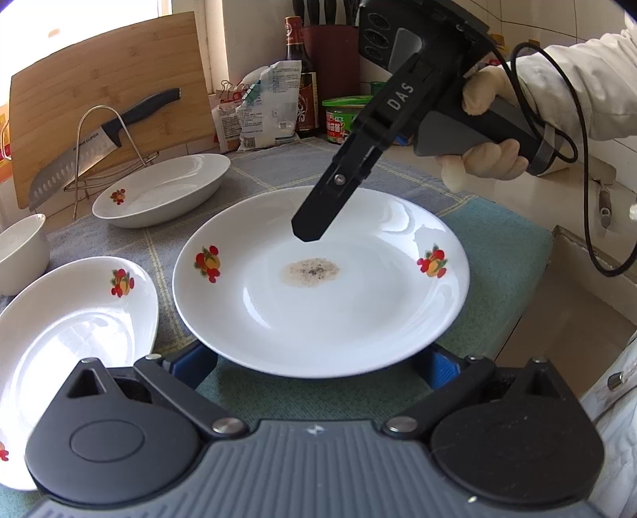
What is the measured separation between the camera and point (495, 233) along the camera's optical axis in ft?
0.800

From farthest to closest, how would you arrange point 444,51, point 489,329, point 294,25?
point 294,25 → point 489,329 → point 444,51

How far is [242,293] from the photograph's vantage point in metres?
0.190

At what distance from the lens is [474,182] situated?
0.345 meters

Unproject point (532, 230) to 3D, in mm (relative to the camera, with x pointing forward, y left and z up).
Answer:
(247, -224, 39)

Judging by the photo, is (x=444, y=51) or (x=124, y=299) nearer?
(x=444, y=51)

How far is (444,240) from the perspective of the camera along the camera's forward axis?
0.603 feet

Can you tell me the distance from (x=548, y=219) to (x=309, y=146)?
14.97 inches

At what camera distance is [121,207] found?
0.318 m

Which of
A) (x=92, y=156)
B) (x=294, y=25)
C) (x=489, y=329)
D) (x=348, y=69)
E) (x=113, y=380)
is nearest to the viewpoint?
(x=113, y=380)

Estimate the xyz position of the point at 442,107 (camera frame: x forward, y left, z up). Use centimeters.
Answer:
(16.6, -8.5, 10.8)

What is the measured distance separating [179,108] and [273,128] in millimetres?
163

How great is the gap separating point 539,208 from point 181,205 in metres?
0.415

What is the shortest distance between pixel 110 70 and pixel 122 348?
0.441m

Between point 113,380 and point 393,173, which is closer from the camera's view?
point 113,380

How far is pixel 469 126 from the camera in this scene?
0.554ft

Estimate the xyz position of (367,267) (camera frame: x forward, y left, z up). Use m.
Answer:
(0.203, -0.035, 0.000)

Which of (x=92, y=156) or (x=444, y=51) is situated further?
(x=92, y=156)

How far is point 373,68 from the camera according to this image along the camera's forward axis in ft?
1.631

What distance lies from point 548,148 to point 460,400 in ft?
0.668

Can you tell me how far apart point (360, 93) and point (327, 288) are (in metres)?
0.516

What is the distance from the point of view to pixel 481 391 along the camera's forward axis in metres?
0.077

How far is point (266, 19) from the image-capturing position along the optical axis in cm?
44.2
